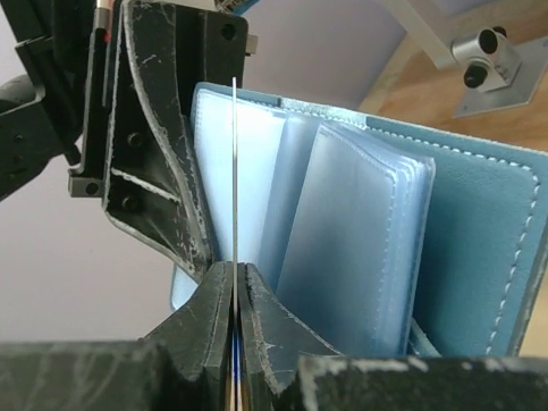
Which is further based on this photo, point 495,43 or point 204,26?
point 495,43

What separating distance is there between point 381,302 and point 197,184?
0.10m

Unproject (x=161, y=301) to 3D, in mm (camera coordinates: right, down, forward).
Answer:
(-180, 153, 781)

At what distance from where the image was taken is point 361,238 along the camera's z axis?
0.11 m

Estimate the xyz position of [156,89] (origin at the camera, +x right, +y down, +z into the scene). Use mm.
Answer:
(-49, -48, 199)

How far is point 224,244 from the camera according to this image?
0.573 ft

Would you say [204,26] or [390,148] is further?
[204,26]

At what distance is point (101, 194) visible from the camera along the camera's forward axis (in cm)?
23.0

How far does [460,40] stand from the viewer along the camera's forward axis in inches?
21.52

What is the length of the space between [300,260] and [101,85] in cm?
13.9

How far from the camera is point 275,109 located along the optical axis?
0.501 feet

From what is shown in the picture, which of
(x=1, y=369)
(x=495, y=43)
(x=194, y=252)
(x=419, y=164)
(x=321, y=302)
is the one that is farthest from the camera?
(x=495, y=43)

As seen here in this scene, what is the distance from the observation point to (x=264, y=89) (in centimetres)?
81.7

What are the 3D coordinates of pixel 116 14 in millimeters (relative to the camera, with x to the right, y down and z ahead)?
(-68, -82, 204)

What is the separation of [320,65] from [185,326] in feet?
2.65

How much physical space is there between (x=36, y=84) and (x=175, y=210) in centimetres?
14.7

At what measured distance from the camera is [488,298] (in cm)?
9.8

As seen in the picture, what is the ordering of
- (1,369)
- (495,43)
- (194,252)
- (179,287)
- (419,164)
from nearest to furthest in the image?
(1,369) < (419,164) < (194,252) < (179,287) < (495,43)

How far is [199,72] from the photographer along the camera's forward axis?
0.21 metres

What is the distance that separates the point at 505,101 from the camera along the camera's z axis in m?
0.54

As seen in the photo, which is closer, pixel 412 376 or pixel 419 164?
pixel 412 376

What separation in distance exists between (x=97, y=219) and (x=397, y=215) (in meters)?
0.69
